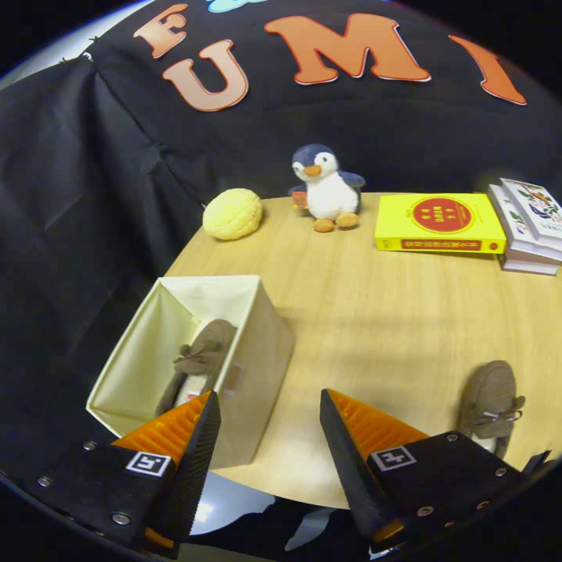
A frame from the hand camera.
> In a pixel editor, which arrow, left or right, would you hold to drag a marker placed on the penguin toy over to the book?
Right.
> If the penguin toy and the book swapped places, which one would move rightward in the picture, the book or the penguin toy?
The penguin toy.
